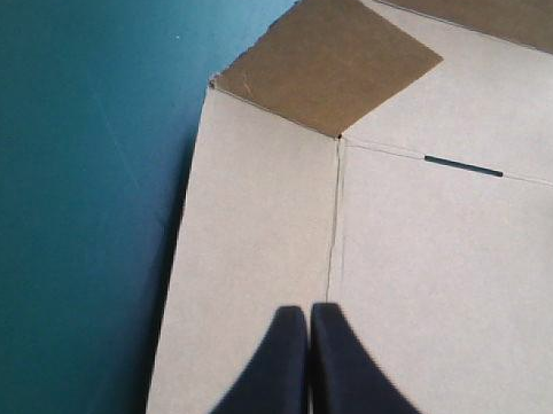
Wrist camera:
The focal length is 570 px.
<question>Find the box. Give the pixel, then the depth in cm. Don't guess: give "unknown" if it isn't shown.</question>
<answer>(x=444, y=294), 36.1 cm</answer>
